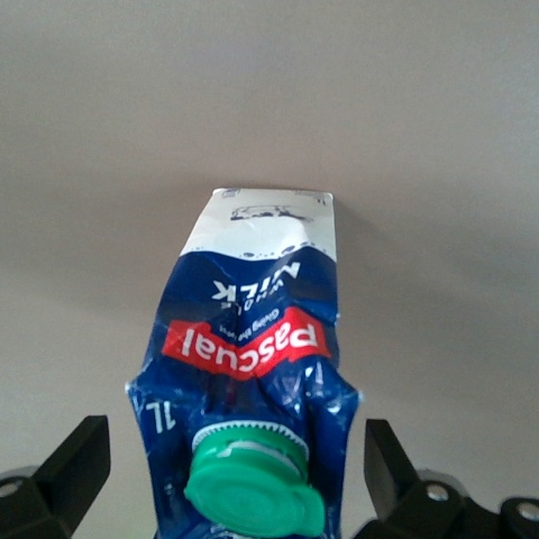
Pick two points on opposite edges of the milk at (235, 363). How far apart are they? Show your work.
Real size ≈ 5.1 cm
Edges: (143, 363), (338, 363)
Size in pixels = 338 - 143 = 195 px
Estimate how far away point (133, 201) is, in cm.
27.8
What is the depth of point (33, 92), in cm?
25.4
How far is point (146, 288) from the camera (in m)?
0.30
